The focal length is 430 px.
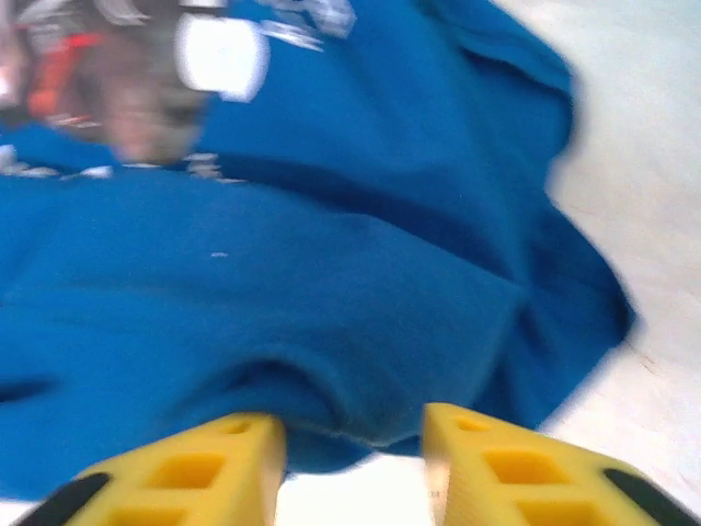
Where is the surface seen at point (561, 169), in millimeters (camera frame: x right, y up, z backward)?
(100, 44, -198)

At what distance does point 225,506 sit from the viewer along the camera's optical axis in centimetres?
5.7

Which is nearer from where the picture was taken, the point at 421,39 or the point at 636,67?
the point at 421,39

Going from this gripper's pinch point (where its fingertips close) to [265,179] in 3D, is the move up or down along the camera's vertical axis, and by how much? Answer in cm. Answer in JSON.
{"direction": "up", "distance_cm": 6.8}

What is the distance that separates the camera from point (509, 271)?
162 millimetres

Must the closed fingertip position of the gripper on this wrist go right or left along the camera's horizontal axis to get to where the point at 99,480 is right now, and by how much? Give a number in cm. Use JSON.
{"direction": "left", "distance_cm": 3.7}

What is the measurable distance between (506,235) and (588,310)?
52 mm

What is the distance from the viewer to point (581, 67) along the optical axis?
0.201 m

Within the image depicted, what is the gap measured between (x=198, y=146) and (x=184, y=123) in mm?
12

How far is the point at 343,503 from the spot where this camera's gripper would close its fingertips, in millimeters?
126

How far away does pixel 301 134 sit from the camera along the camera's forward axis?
0.536 feet

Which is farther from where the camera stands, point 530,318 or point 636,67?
point 636,67

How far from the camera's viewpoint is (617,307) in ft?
0.583

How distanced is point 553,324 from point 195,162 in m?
0.157

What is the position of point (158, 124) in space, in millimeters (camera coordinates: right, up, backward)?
(-76, 57, -174)

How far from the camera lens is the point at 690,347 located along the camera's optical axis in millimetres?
185

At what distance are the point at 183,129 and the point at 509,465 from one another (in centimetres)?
16.2

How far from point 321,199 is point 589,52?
0.493ft

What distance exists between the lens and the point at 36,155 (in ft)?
0.612

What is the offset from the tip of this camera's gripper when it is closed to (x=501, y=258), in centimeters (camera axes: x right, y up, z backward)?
(5.7, 3.8, -6.8)

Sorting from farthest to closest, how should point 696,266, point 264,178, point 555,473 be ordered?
point 696,266 → point 264,178 → point 555,473

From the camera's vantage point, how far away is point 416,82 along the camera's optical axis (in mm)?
167

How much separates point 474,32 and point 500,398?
0.519 ft

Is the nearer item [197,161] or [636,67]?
[197,161]

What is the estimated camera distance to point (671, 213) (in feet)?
0.624

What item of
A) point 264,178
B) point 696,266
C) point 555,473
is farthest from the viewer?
point 696,266

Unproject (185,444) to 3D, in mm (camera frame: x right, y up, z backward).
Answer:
(-27, -30, -72)
